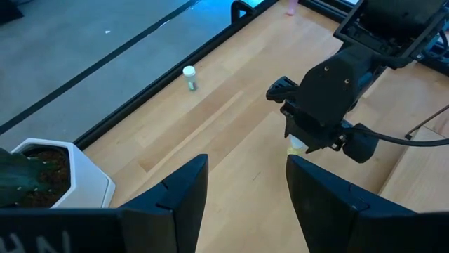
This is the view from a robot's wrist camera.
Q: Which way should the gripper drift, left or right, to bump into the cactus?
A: left
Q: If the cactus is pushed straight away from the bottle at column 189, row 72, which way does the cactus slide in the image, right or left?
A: left
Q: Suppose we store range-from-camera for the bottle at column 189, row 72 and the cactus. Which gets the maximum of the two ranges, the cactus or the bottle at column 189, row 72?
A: the bottle
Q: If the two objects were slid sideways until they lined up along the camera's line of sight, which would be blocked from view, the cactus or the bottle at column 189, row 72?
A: the bottle
